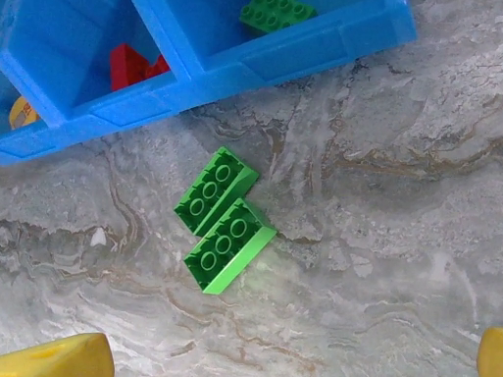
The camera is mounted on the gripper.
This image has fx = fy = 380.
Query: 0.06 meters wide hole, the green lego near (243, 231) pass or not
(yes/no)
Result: Yes
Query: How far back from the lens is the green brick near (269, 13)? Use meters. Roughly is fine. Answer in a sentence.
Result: From the lens, the green brick near (269, 13) is about 0.30 meters away.
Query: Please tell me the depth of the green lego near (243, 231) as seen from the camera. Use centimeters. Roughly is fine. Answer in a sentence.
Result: The green lego near (243, 231) is at a depth of 27 centimeters.
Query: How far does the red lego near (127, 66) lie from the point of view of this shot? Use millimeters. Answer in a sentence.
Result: The camera is separated from the red lego near (127, 66) by 357 millimeters.
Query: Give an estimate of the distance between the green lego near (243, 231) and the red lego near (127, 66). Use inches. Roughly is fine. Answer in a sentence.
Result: The 3D distance between the green lego near (243, 231) and the red lego near (127, 66) comes to 8 inches.
